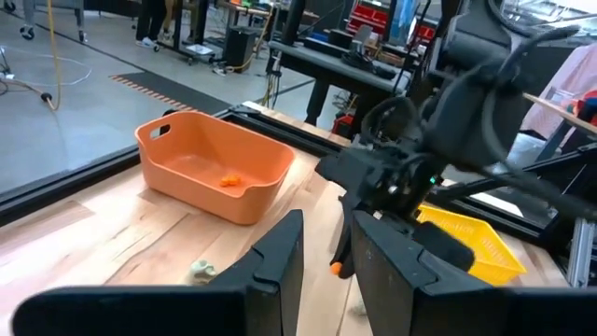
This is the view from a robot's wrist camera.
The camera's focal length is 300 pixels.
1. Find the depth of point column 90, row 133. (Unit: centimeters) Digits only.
201.2
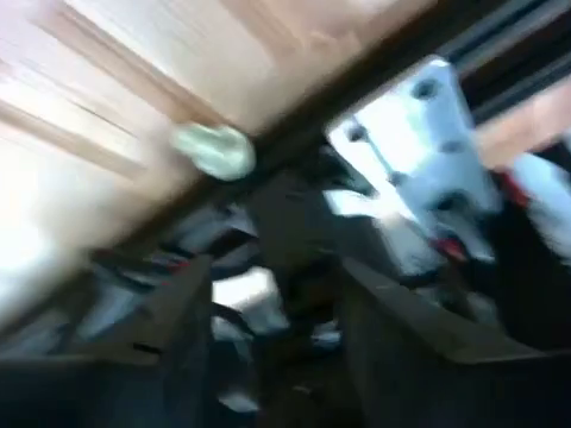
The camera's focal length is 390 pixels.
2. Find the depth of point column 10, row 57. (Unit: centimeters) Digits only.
11.1
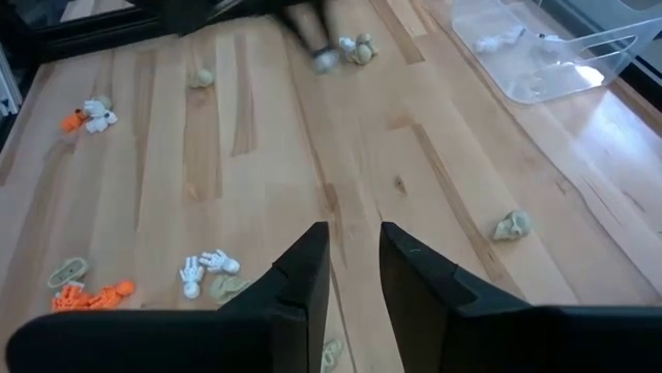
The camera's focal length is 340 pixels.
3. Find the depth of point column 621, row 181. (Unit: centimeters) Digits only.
29.7
